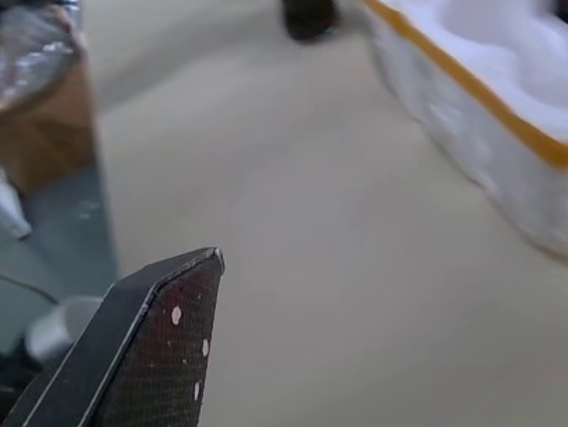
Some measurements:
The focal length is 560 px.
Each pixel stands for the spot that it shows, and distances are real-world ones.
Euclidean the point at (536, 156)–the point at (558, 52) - 0.10m
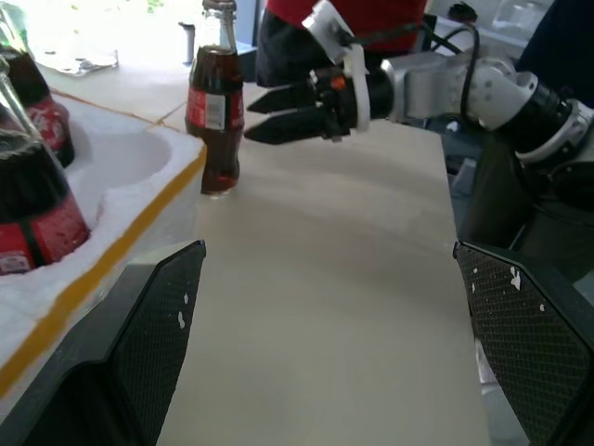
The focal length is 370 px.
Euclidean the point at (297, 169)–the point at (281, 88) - 0.10m
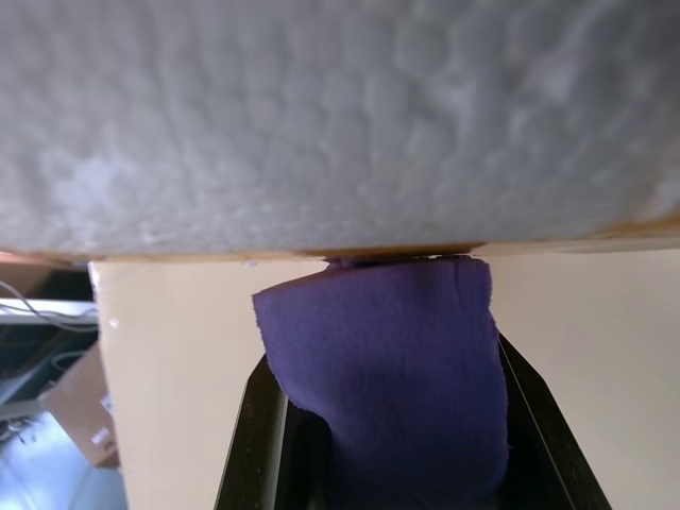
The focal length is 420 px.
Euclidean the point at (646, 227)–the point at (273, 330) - 0.05m
